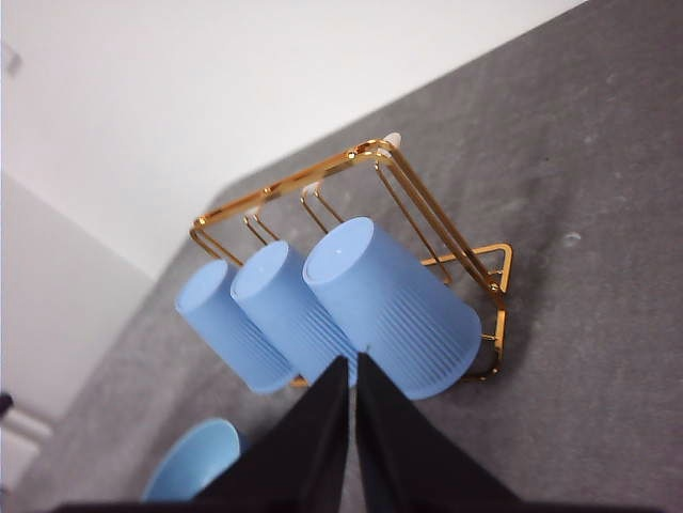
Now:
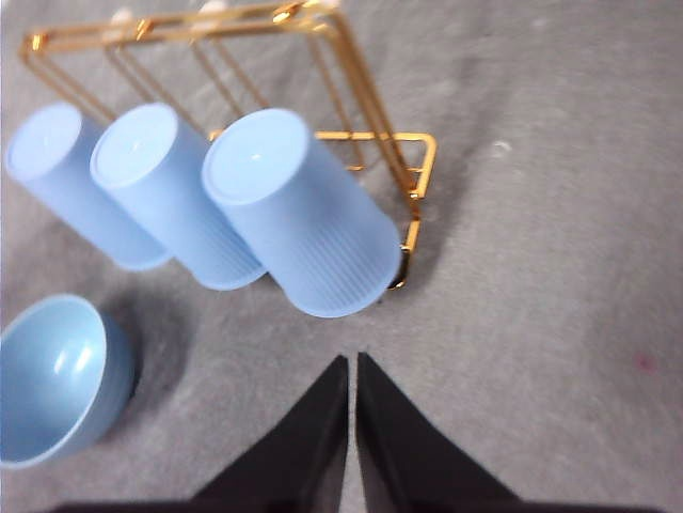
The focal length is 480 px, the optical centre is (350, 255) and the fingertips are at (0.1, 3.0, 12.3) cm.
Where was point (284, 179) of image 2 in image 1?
[356, 257]
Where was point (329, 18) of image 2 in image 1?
[385, 149]
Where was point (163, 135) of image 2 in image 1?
[279, 257]
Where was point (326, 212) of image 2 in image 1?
[395, 283]
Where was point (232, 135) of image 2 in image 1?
[323, 242]
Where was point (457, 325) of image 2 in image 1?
[555, 399]
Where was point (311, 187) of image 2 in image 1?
[379, 263]
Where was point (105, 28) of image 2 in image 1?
[243, 201]
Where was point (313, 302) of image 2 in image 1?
[403, 380]
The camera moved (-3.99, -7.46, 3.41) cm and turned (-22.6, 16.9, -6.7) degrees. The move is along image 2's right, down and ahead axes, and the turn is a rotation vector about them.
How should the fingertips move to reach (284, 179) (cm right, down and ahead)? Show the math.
In image 1: (356, 257)
Lens distortion: small
With the camera's turn undone = (356, 257) rotated by (22.6, -16.9, 6.7) degrees = (215, 44)
Shift in y = 44 - 179 = -135 px
Pixels from centre = 44 - 255 = -211 px
Depth = (focal length · move down - pixels from centre · move ahead) / shift = (480 · (-7.46) - (-211) · 3.41) / (-135) = (-3580.8 - (-719.51)) / (-135) = -2861.29 / (-135) = 21.2 cm
Right of the camera = (x - centre x) · depth / focal length = (284 - 350) · 21.2 / 480 = -2.9 cm
Down from the camera = (y - centre y) · depth / focal length = (179 - 255) · 21.2 / 480 = -3.4 cm
From the fingertips = (right, down, depth) - fingertips = (-2.9, -3.4, 21.2) - (0.1, 3.0, 12.3) = (-3.0, -6.4, 8.9) cm
Would closing now pinch that exact spot? no
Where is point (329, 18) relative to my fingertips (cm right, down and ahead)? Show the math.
In image 1: (385, 149)
Lens distortion: small
With the camera's turn undone = (385, 149) rotated by (22.6, -16.9, 6.7) degrees = (261, -91)
Shift in y = -91 - 18 = -109 px
Pixels from centre = -91 - 255 = -346 px
Depth = (focal length · move down - pixels from centre · move ahead) / shift = (480 · (-7.46) - (-346) · 3.41) / (-109) = (-3580.8 - (-1179.86)) / (-109) = -2400.94 / (-109) = 22.0 cm
Right of the camera = (x - centre x) · depth / focal length = (329 - 350) · 22.0 / 480 = -1.0 cm
Down from the camera = (y - centre y) · depth / focal length = (18 - 255) · 22.0 / 480 = -10.9 cm
From the fingertips = (right, down, depth) - fingertips = (-1.0, -10.9, 22.0) - (0.1, 3.0, 12.3) = (-1.1, -13.9, 9.7) cm
Would closing now pinch that exact spot? no
